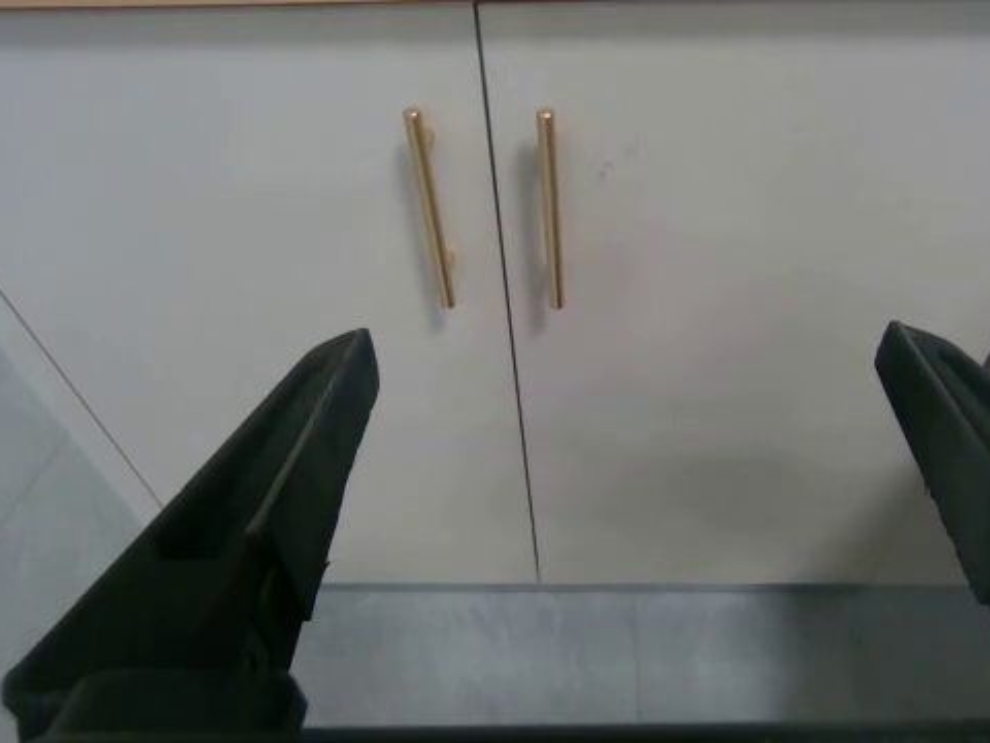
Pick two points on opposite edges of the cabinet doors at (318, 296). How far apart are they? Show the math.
Real size ≈ 37.7 cm
Edge pixels: (9, 303), (502, 292)
Size in pixels = √((502 - 9)² + (303 - 292)²) = 493 px
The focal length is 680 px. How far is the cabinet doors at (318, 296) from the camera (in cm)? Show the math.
Distance from the camera = focal length × real size / size in pixels = 680 × 37.7 / 493 = 52.0 cm
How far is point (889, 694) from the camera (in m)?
0.844
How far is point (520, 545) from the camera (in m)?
0.773
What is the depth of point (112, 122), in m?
0.415
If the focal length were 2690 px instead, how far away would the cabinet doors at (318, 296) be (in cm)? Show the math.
Distance from the camera = focal length × real size / size in pixels = 2690 × 37.7 / 493 = 205.7 cm
